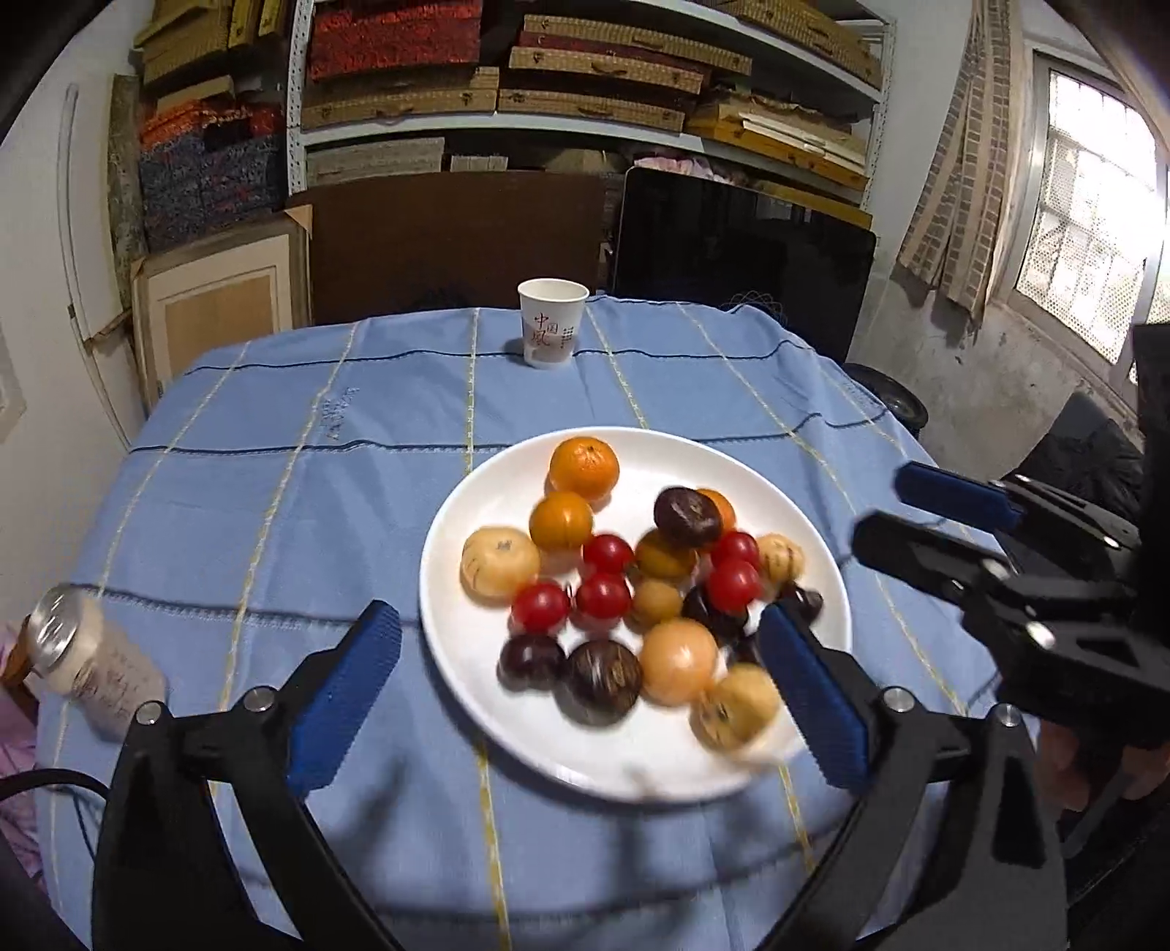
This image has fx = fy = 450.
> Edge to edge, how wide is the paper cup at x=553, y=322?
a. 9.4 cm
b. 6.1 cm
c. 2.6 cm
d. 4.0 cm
b.
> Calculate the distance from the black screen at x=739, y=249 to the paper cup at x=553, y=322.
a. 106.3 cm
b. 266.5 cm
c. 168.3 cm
a.
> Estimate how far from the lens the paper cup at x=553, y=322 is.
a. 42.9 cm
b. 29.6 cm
a.
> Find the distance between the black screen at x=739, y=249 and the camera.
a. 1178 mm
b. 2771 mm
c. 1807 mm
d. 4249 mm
a.
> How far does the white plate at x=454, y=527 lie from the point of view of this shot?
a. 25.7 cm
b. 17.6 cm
a.
